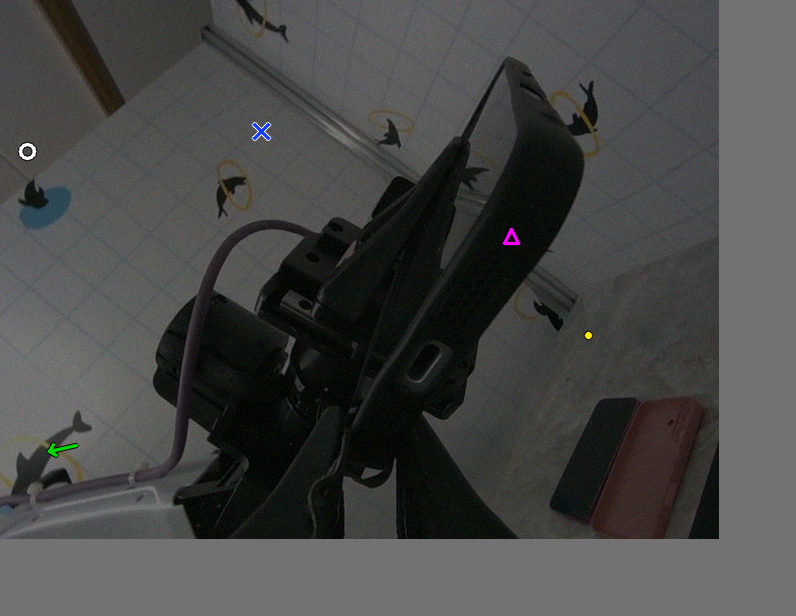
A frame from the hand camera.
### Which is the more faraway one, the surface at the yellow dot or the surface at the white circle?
the surface at the white circle

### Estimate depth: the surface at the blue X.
898 millimeters

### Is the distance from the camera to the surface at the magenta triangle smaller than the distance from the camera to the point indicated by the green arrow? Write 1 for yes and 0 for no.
1

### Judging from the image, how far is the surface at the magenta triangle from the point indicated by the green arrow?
860 millimeters

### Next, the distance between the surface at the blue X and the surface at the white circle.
1782 millimeters

